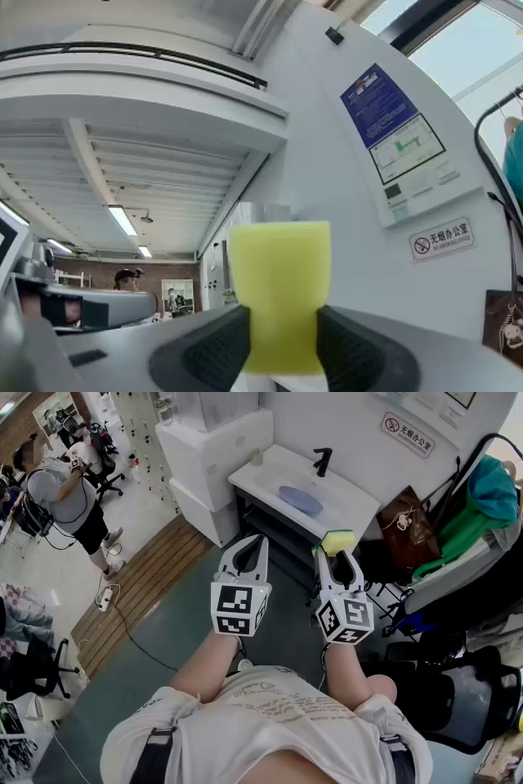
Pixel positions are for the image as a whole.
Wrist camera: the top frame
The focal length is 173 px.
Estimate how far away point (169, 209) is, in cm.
286.0
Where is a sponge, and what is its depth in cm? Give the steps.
Location: (281, 293)
Edge pixels: (238, 299), (327, 299)
Size in pixels = 327 - 238 = 89 px
Actual size ~ 5.5 cm
Distance = focal length * actual size / size in pixels = 173 * 5.5 / 89 = 10.7 cm
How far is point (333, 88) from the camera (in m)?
1.012
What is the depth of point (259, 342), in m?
0.098
